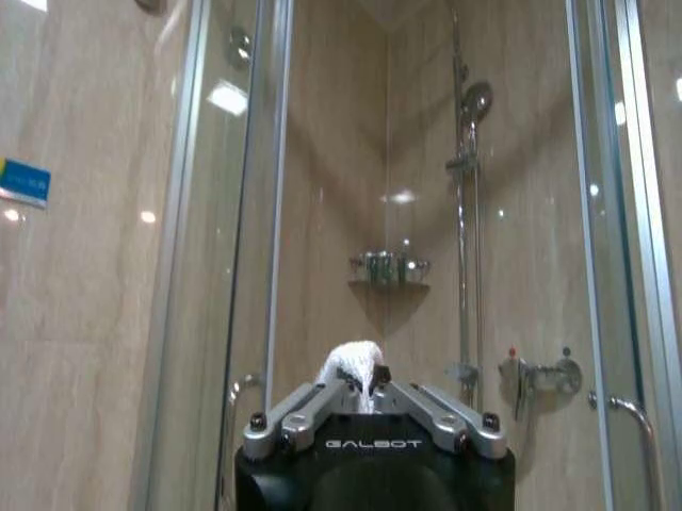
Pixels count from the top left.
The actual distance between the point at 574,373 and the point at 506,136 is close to 60 centimetres.
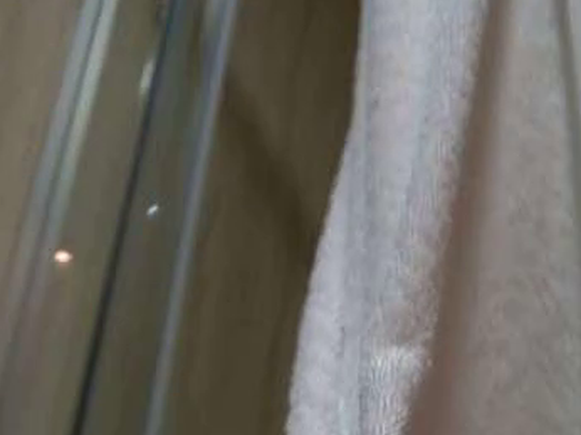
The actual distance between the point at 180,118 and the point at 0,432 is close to 28 centimetres.
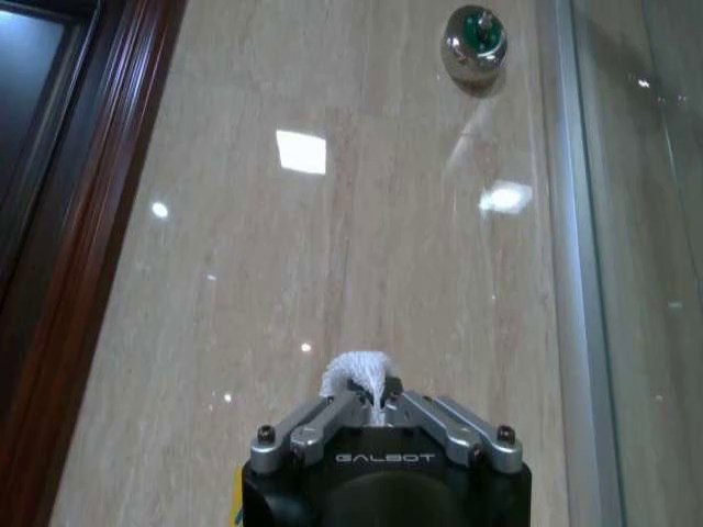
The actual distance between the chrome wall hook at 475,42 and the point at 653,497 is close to 44 centimetres.
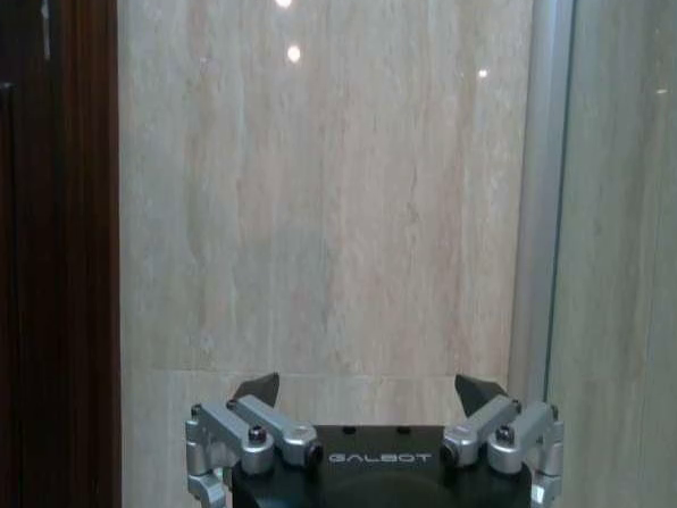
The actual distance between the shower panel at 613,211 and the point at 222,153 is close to 51 centimetres.
